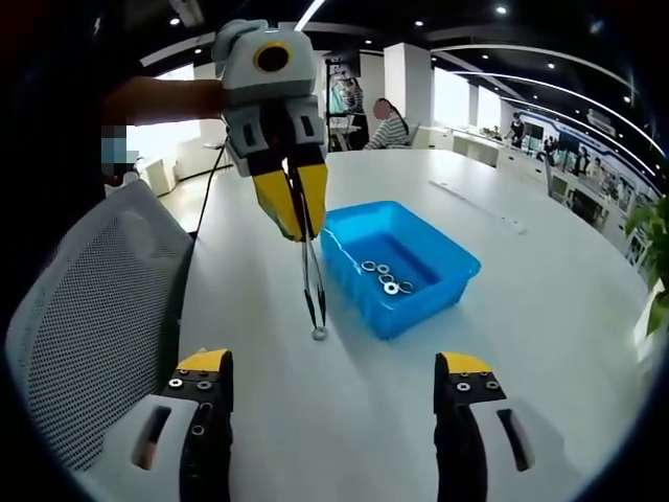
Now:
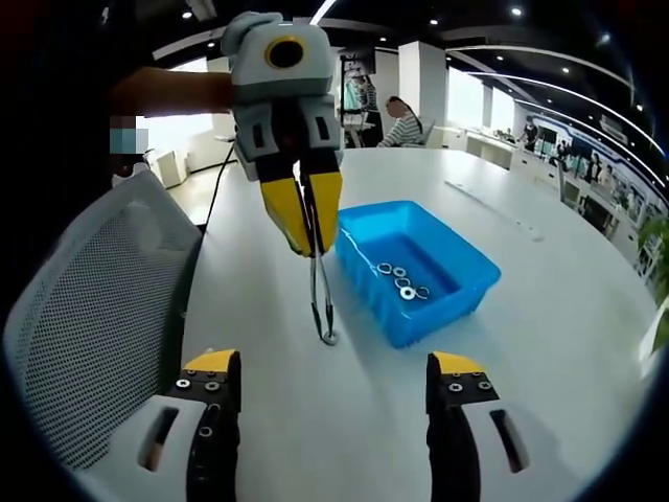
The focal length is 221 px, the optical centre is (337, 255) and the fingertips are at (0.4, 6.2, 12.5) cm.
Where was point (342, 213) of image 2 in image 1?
[327, 214]
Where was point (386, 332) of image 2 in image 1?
[371, 325]
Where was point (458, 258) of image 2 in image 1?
[439, 253]
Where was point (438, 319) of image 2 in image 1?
[421, 311]
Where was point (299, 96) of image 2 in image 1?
[285, 98]
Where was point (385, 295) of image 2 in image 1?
[369, 291]
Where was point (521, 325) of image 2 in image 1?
[505, 315]
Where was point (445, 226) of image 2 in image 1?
[427, 224]
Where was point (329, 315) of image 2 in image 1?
[322, 303]
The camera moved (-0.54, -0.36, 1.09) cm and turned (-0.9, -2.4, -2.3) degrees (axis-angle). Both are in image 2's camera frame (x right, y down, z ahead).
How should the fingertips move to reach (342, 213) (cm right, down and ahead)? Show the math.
Same point in image 1: (327, 214)
Lens distortion: small
Corrected for the turn = (327, 214) rotated by (0.9, 2.4, 2.3) degrees = (338, 210)
Parallax in x = 338 − 342 = -4 px, too small to triangulate
Depth by eye ≈ 26.0 cm
Right of the camera = (x − centre x) × depth ÷ focal length = (342 − 337) × 26.0 ÷ 221 = 0.6 cm
Down from the camera = (y − centre y) × depth ÷ focal length = (213 − 255) × 26.0 ÷ 221 = -4.9 cm
Offset = (right, down, depth) − fingertips = (0.6, -4.9, 26.0) − (0.4, 6.2, 12.5) = (0.2, -11.1, 13.5) cm
Between the fingers? no
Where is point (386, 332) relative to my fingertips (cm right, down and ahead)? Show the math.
Same point in image 1: (371, 325)
Lens distortion: small
Corrected for the turn = (371, 325) rotated by (0.9, 2.4, 2.3) degrees = (378, 323)
Parallax in y = 323 − 332 = -9 px, too small to triangulate
Depth by eye ≈ 18.0 cm
Right of the camera ≈ 4.3 cm
Down from the camera ≈ 6.6 cm
Offset = (right, down, depth) − fingertips = (4.3, 6.6, 18.0) − (0.4, 6.2, 12.5) = (3.9, 0.4, 5.5) cm
Between the fingers? no
